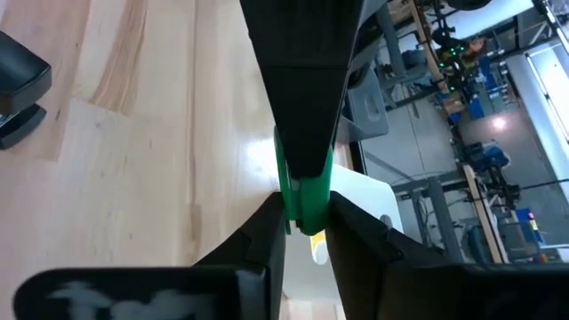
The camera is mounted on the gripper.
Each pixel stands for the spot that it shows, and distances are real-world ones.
range point (250, 117) to point (420, 65): 349 cm
range point (531, 135) to point (124, 145): 495 cm
range point (319, 191) to point (548, 195): 477 cm
additional distance point (531, 135) beyond point (250, 117): 344 cm
depth of point (420, 65): 327 cm
point (100, 216) depth (from camera): 20 cm
point (124, 145) distance from lens: 22 cm
